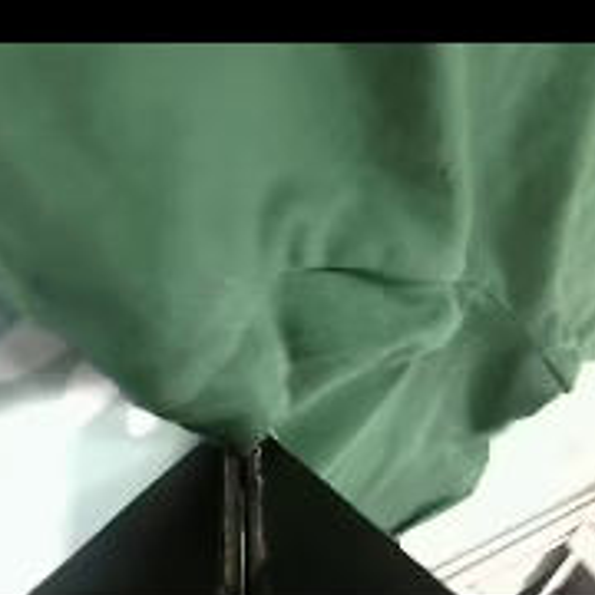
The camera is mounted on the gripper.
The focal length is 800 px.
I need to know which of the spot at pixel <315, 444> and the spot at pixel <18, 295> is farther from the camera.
The spot at pixel <315, 444> is the more distant one.
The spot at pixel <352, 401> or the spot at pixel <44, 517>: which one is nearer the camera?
Closer: the spot at pixel <44, 517>
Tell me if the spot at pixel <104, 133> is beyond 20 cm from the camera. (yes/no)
No
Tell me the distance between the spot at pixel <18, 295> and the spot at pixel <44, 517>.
My estimate is 5.9 cm.
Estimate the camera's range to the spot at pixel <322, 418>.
Looks like 23.0 cm.
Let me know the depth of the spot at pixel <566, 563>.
Its depth is about 59.3 cm.
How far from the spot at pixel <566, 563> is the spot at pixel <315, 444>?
Around 44.1 cm.
